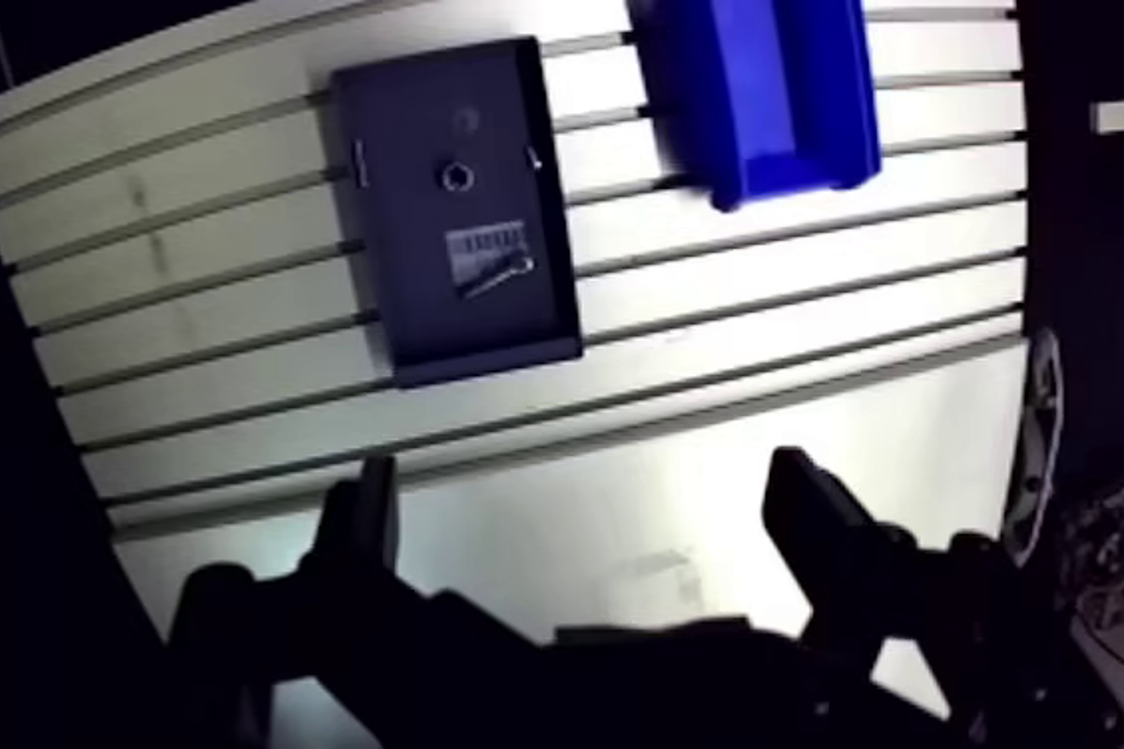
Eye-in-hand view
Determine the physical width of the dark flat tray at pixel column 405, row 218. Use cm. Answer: The span of the dark flat tray at pixel column 405, row 218 from edge to edge is 14.1 centimeters.
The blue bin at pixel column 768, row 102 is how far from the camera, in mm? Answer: Along the camera's viewing axis, the blue bin at pixel column 768, row 102 is 461 millimeters out.
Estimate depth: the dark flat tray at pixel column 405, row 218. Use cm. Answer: From where the picture was taken, the dark flat tray at pixel column 405, row 218 is about 48.1 centimeters away.
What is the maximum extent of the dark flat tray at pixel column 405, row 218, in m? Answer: The actual length of the dark flat tray at pixel column 405, row 218 is close to 0.210 meters.
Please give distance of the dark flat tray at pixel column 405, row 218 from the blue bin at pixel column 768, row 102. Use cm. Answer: From the dark flat tray at pixel column 405, row 218 to the blue bin at pixel column 768, row 102 it is 25.8 centimeters.
